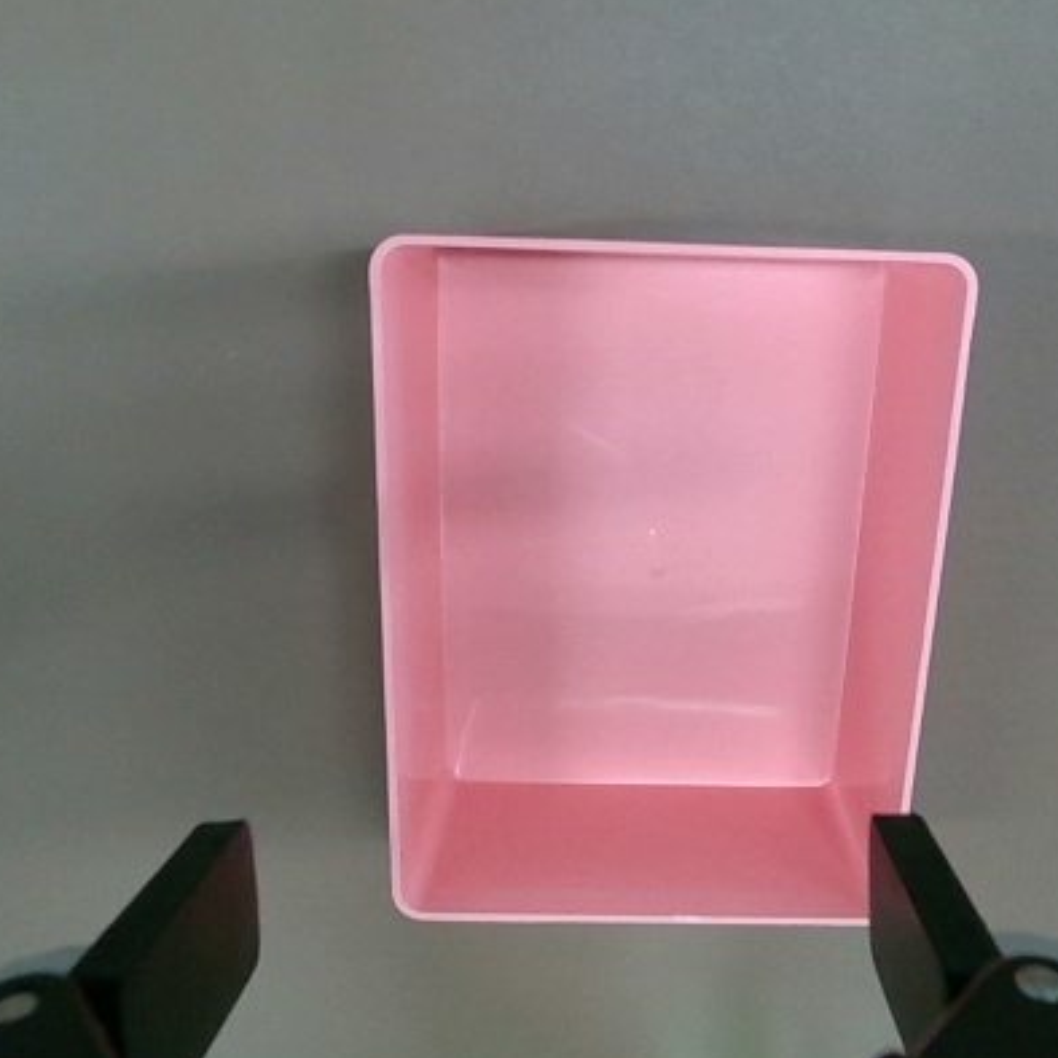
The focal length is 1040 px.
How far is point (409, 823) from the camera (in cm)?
50.0
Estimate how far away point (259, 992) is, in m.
0.63
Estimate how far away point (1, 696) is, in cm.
56.7
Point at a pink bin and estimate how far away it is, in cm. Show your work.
Position in the image: (664, 463)
Edge pixels: (666, 918), (673, 244)
Size in the image = sqrt((673 - 666)**2 + (918 - 244)**2) = 674 px
True size ~ 32.8 cm
Depth = focal length * true size / size in the image = 1040 * 32.8 / 674 = 50.6 cm
